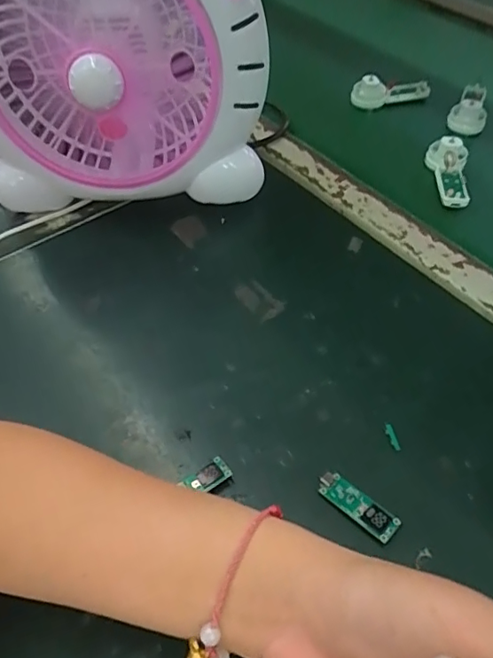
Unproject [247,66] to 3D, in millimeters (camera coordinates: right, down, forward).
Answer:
(1, -199, 398)

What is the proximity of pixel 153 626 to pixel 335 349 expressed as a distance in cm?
23.1

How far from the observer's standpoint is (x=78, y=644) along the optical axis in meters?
0.275

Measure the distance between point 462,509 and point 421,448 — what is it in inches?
1.74

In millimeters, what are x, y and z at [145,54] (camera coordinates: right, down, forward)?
(-85, -232, 443)

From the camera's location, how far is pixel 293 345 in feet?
1.297

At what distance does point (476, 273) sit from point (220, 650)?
1.143 ft

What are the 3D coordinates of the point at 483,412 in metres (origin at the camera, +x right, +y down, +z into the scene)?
(0.164, 0.058, 0.364)

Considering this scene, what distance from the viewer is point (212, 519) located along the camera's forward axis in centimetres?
21.9

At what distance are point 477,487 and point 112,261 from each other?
1.117 ft

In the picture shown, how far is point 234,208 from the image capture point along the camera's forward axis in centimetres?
49.4

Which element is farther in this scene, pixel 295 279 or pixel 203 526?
pixel 295 279

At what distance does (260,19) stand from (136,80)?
0.428 ft

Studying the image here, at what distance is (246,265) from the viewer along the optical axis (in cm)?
44.7

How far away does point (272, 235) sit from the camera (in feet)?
1.539

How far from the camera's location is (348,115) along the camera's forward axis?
2.034 ft

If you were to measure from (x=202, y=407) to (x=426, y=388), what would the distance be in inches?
6.34

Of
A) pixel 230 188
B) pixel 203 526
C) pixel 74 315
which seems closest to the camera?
pixel 203 526

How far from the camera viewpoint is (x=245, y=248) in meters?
0.462

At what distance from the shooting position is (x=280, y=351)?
393mm

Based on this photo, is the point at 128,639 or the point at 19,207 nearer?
the point at 128,639

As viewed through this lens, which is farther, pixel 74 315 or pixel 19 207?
pixel 19 207

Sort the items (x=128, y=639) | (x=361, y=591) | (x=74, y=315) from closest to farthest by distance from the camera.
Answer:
(x=361, y=591), (x=128, y=639), (x=74, y=315)
